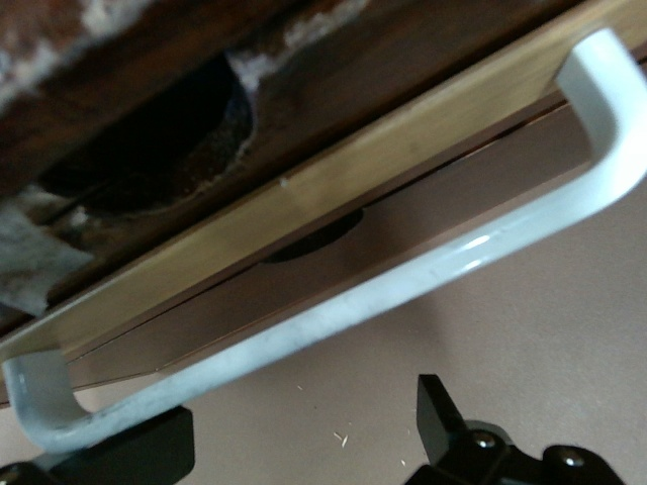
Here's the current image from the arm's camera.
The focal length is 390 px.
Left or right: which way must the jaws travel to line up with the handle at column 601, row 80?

right

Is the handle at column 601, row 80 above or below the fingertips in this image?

above

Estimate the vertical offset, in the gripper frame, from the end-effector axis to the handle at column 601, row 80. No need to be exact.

up: 10 cm

